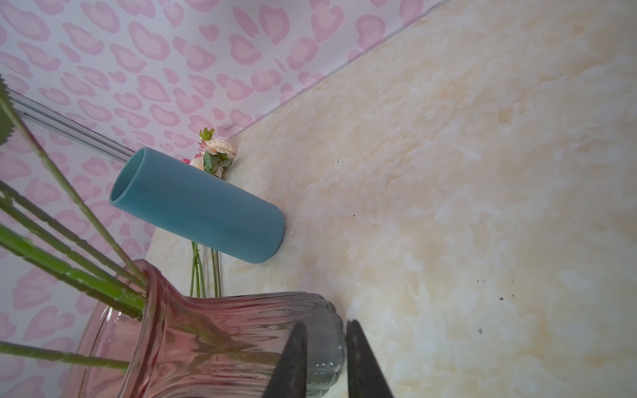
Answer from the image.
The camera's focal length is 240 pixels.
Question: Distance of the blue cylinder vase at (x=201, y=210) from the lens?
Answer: 303 millimeters

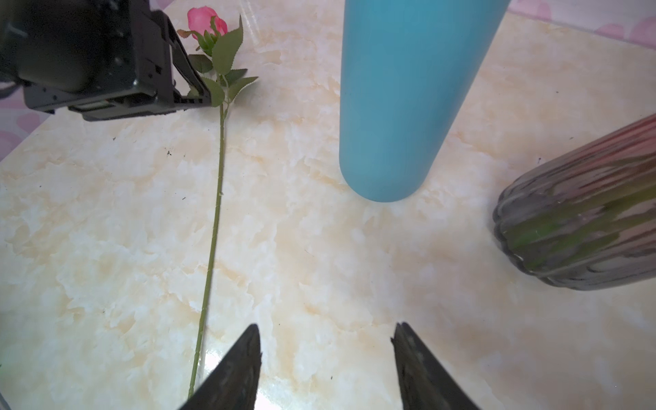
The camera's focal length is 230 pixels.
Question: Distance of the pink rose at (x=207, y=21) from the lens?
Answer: 333 millimeters

